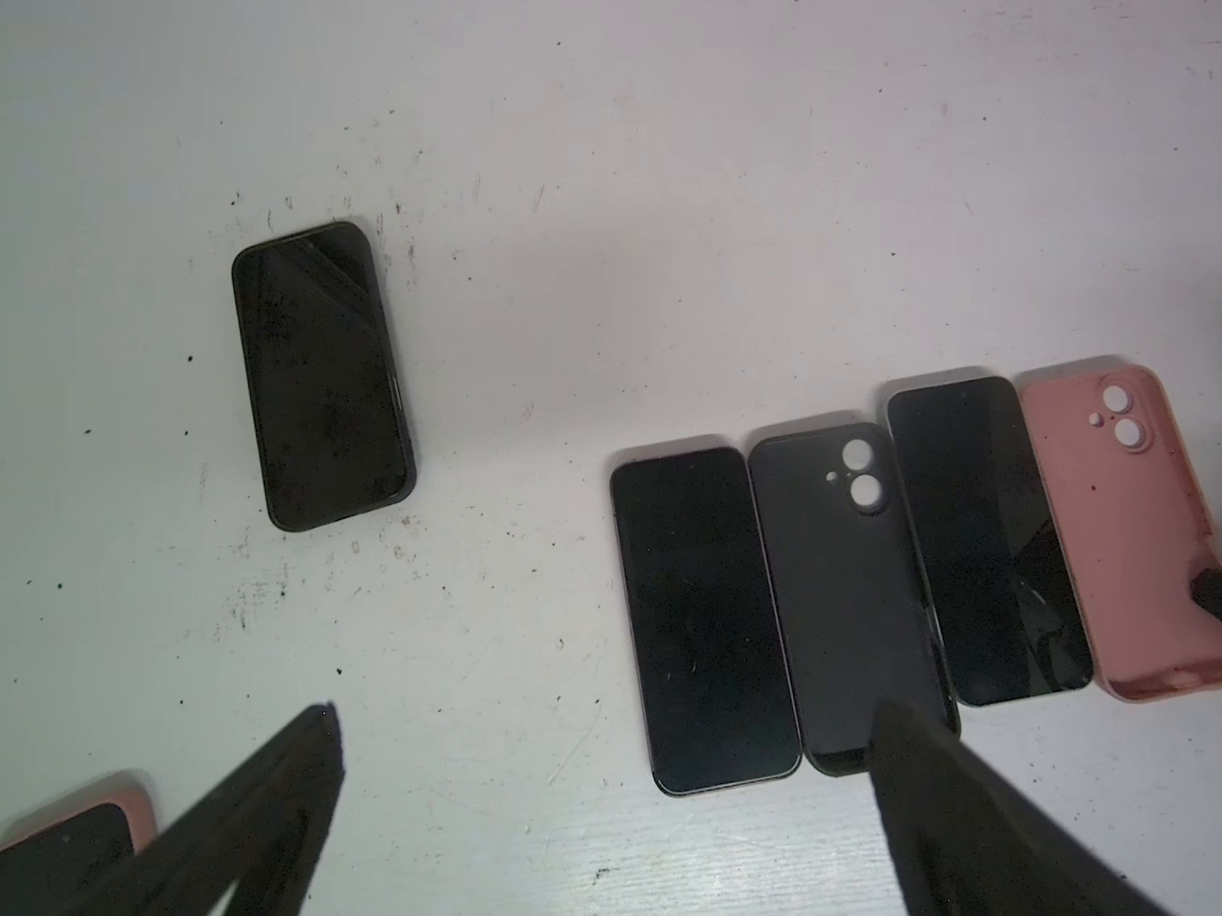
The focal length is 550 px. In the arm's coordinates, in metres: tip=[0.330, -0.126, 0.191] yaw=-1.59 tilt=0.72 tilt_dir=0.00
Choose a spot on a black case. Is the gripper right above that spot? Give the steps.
Black case: at (323, 375)
Spot straight below the gripper: (611, 635)
Offset right in the picture ≈ -0.152 m
Offset up in the picture ≈ 0.124 m
Picture right, in the arm's axes = (cos(yaw), sin(yaw)) = (cos(-1.59), sin(-1.59)) = (-0.019, -1.000)
Picture up, in the arm's axes = (-sin(yaw), cos(yaw)) = (1.000, -0.019)
Move = offset right · picture right + offset up · picture up = -0.152 · (-0.019, -1.000) + 0.124 · (1.000, -0.019) = (0.127, 0.150) m
Goal = tip + move = (0.330, -0.126) + (0.127, 0.150) = (0.457, 0.024) m
Length of the move = √(0.127² + 0.150²) = 0.197 m
Lined up (within 0.02 m)? 0.197 ≥ 0.02, so no
